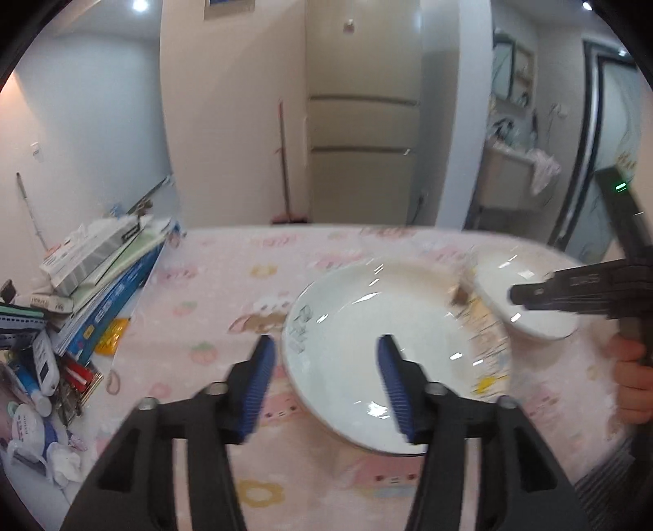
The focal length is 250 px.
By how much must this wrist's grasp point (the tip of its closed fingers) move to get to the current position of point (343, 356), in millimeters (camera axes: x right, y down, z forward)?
(16, 39, 91)

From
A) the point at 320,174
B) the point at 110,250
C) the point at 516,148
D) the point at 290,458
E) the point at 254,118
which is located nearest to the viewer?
the point at 290,458

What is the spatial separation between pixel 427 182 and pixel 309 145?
0.847 meters

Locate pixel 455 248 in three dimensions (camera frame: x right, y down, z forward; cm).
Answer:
(21.9, -4.6, 38.4)

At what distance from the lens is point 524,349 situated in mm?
220

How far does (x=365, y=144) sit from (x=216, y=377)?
1111 millimetres

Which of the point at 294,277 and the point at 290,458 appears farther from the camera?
the point at 294,277

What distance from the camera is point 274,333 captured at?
251 mm

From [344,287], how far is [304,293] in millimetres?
51

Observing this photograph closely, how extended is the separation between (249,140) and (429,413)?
1.636 metres

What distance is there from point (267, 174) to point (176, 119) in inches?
29.93

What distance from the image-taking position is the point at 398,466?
0.478ft

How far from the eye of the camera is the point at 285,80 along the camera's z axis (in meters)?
1.133

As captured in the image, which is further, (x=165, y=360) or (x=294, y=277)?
(x=294, y=277)

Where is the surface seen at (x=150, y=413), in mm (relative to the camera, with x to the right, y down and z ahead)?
(-57, 45, 57)

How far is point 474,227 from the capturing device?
74.84 inches

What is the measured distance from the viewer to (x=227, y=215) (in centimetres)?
165.4

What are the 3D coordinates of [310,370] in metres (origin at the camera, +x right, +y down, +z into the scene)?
(-0.013, 0.078, 0.195)

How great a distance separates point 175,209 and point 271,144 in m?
1.586

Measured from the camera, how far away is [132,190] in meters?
2.252

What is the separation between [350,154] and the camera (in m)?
1.050

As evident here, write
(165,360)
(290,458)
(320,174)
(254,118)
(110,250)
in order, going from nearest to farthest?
(290,458) → (165,360) → (110,250) → (320,174) → (254,118)

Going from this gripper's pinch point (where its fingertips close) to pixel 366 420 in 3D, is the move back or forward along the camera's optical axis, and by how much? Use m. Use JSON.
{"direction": "forward", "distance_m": 0.040}

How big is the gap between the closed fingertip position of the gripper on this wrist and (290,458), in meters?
0.111

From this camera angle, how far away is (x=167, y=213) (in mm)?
2256

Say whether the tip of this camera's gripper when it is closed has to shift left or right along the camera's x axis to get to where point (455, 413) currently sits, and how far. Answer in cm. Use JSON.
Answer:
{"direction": "right", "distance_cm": 3.9}

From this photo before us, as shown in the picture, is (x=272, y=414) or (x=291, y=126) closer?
(x=272, y=414)
